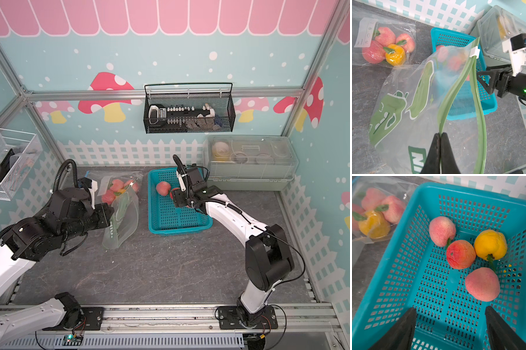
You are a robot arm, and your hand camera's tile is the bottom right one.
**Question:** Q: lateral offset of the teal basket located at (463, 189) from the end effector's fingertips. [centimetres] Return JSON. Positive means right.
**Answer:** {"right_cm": 2.8}

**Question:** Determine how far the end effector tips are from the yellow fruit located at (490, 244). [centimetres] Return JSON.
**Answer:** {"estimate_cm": 17.2}

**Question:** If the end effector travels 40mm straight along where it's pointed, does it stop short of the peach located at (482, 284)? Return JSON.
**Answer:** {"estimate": true}

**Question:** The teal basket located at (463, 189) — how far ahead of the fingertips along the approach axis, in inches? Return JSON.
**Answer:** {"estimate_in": 7.6}

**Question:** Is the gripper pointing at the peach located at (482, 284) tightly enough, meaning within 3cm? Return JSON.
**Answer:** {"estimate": false}

